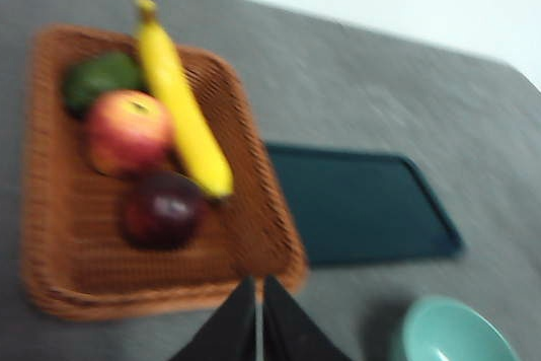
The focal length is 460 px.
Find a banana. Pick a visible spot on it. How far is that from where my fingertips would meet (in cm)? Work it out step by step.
Where the fingertips would meet: at (263, 289), depth ~ 12.3 cm
Banana: at (204, 160), depth ~ 40.1 cm
Forward = object depth - fingertip depth = 40.1 - 12.3 = 27.8 cm
Right of the fingertips ~ -5.0 cm
Down from the fingertips ~ -4.6 cm
Straight-line distance = sqrt(forward**2 + right**2 + down**2) = sqrt(27.8**2 + (-5.0)**2 + (-4.6)**2) = 28.6 cm
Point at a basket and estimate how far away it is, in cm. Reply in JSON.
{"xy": [84, 274], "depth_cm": 33.5}
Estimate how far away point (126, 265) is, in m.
0.353
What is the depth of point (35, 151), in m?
0.325
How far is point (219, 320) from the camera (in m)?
0.096
